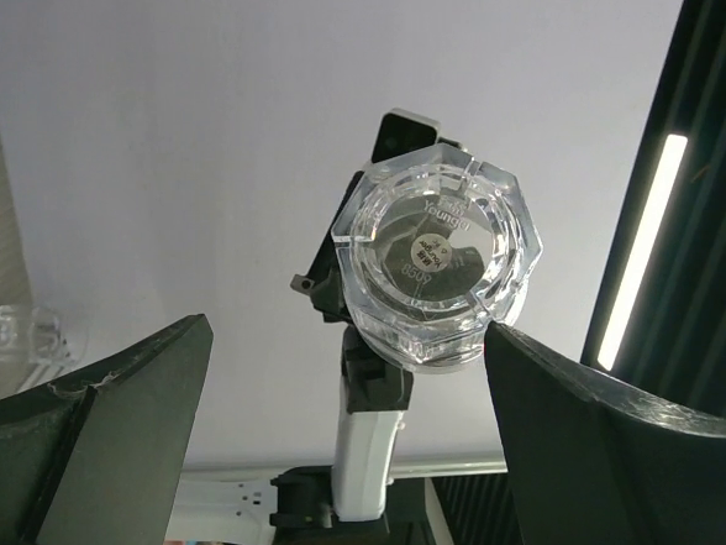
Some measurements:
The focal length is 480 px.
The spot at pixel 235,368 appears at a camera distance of 83.4 cm.
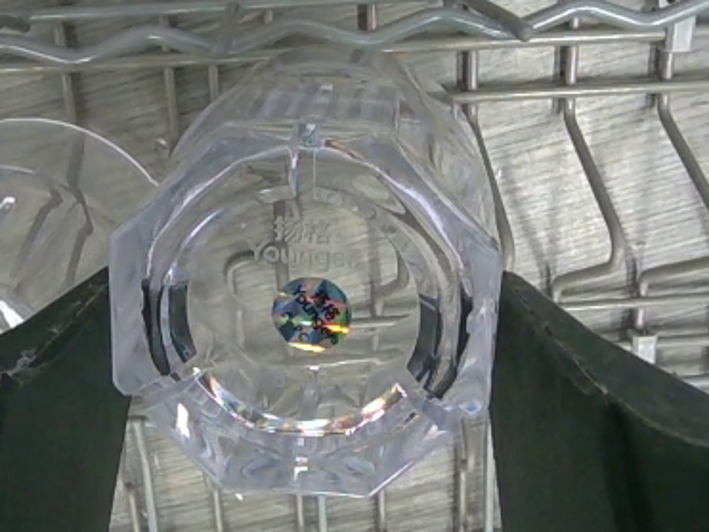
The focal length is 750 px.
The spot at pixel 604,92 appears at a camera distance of 22.0 cm.
